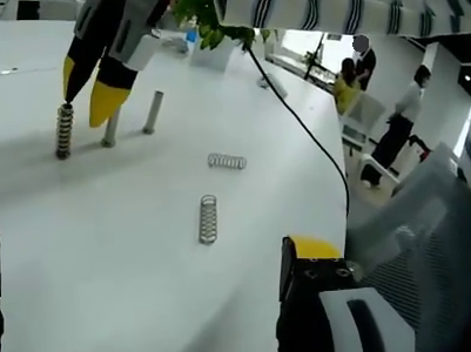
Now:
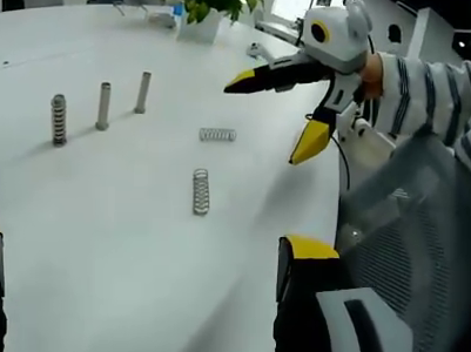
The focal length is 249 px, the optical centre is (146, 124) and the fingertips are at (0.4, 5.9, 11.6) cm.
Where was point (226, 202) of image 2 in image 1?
[233, 231]
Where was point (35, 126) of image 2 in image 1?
[39, 135]
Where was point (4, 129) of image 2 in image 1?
[6, 134]
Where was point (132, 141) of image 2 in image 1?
[139, 161]
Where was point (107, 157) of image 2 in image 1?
[112, 175]
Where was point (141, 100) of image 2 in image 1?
[151, 120]
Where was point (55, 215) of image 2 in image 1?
[52, 230]
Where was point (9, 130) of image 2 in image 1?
[12, 136]
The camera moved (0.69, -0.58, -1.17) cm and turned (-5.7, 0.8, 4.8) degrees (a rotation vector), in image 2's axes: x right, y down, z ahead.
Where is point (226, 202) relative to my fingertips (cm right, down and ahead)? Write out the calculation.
In image 1: (233, 231)
Lens distortion: too large to triangulate
Depth ≈ 23.5 cm
Right of the camera ≈ 8.2 cm
Down from the camera ≈ 7.9 cm
From the fingertips = (right, down, depth) - fingertips = (8.2, 7.9, 23.5) - (0.4, 5.9, 11.6) = (7.8, 2.0, 11.9) cm
Would the fingertips close on that exact spot? no
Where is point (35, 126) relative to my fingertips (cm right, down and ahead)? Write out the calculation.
In image 1: (39, 135)
Lens distortion: small
Corrected for the turn = (39, 135) rotated by (5.7, -0.8, -4.8) degrees = (35, 119)
Disparity in y = 119 - 126 = -7 px, too small to triangulate
Depth ≈ 28.3 cm
Right of the camera ≈ -13.4 cm
Down from the camera ≈ 0.2 cm
From the fingertips = (right, down, depth) - fingertips = (-13.4, 0.2, 28.3) - (0.4, 5.9, 11.6) = (-13.8, -5.7, 16.7) cm
Would the fingertips close on that exact spot? no
